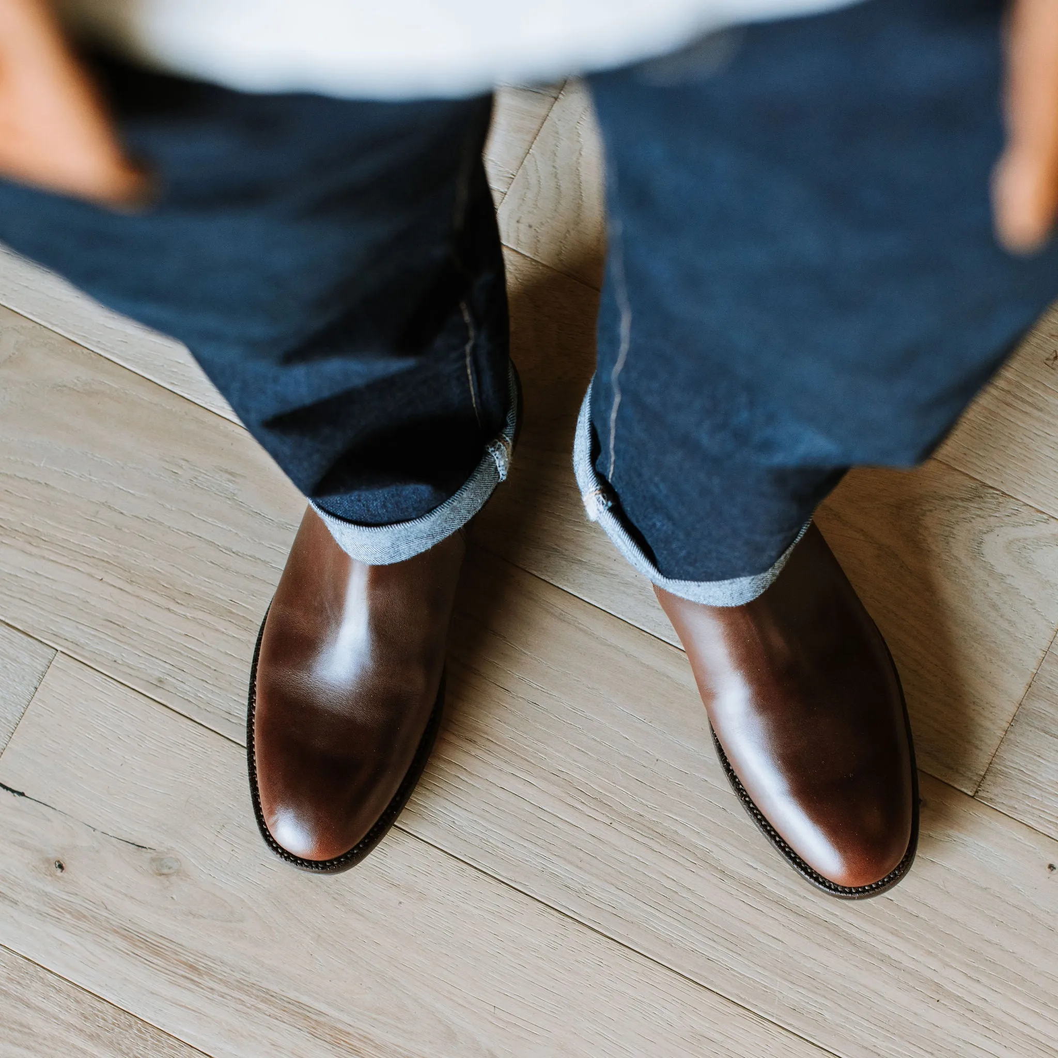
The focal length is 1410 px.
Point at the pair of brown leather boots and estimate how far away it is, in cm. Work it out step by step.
Position in the image: (738, 656)
Endpoints: (252, 682), (908, 730)
Apparent span = √((908 − 252)² + (730 − 682)²) = 658 px
True span ≈ 35.6 cm
Depth = focal length × true span ÷ apparent span = 1410 × 35.6 ÷ 658 = 76.3 cm
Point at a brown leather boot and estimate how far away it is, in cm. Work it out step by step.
Position in the image: (810, 722)
Endpoints: (763, 596), (874, 894)
Apparent span = √((874 − 763)² + (894 − 596)²) = 318 px
True span ≈ 17.2 cm
Depth = focal length × true span ÷ apparent span = 1410 × 17.2 ÷ 318 = 76.3 cm
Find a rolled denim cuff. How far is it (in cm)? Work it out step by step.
Position in the image: (635, 553)
Endpoints: (574, 466), (751, 601)
Apparent span = √((751 − 574)² + (601 − 466)²) = 223 px
True span ≈ 11.0 cm
Depth = focal length × true span ÷ apparent span = 1410 × 11.0 ÷ 223 = 69.6 cm
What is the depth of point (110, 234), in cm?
47.6
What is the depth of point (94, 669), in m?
0.819
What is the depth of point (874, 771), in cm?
76.5
